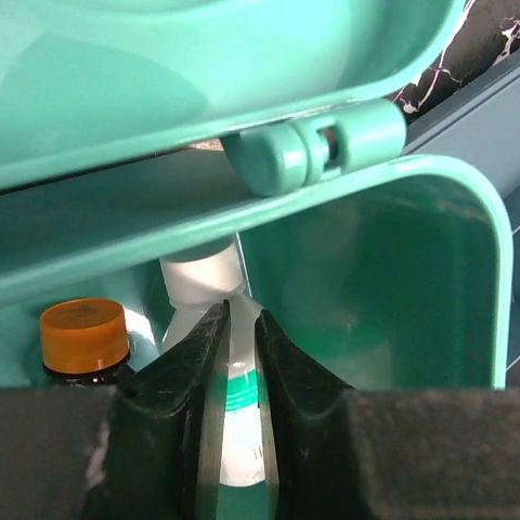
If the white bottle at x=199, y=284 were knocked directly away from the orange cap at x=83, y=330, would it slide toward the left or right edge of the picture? Right.
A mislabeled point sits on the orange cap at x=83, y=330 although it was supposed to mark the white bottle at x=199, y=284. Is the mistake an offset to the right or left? Left.
